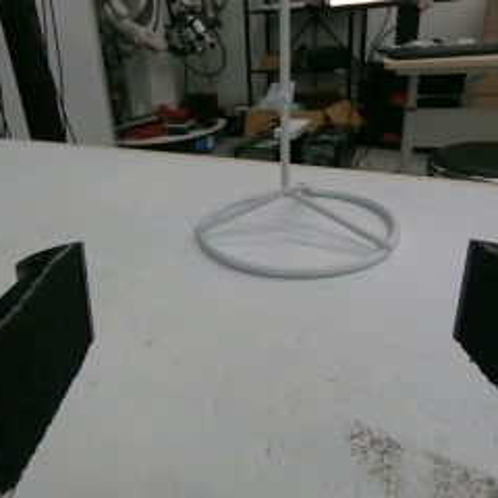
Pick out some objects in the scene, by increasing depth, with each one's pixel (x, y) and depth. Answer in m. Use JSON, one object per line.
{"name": "cardboard box", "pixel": [256, 119], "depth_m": 2.366}
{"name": "white desk", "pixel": [162, 140], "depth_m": 2.367}

